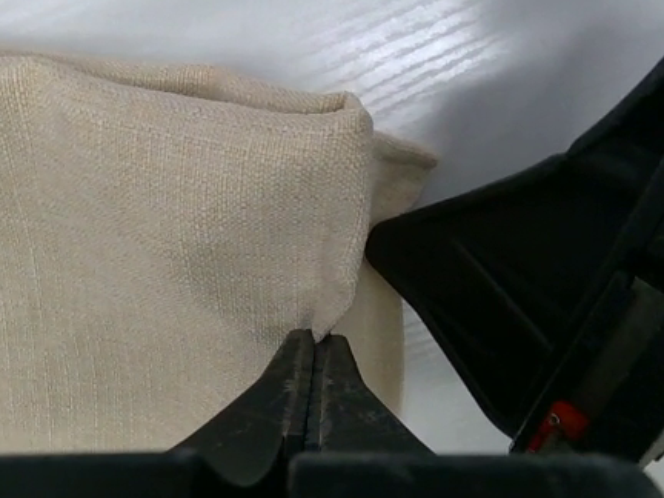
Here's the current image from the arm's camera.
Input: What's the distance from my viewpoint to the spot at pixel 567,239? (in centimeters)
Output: 13.5 cm.
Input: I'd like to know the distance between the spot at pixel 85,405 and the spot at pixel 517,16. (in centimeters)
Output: 18.4 cm.
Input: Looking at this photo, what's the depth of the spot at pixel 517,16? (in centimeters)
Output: 18.6 cm.
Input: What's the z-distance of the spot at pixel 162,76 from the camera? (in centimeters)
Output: 17.7 cm.
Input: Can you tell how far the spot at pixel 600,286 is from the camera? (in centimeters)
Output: 11.5 cm.
